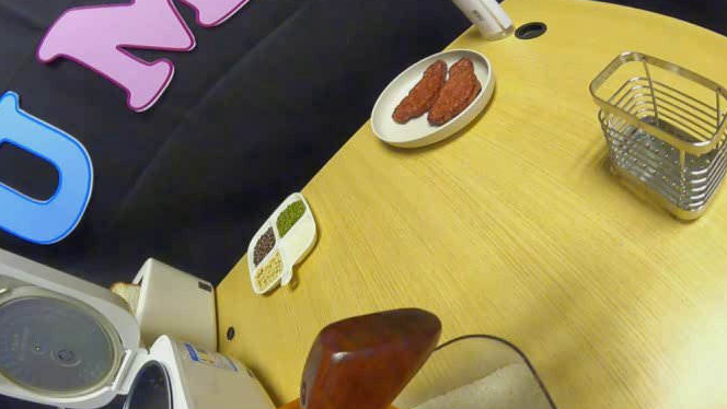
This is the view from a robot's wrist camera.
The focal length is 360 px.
Camera-to-point 341,218 range? No need to be exact. 51 cm.
How far into the scene is point 575,336, counting from the camera? No need to be exact. 21 cm.
Along the optical axis, what's the offset from point 252,316 to point 309,160? No need to be exact. 19 cm.
what is distance of point 284,26 to the camera
No need to be exact. 58 cm.
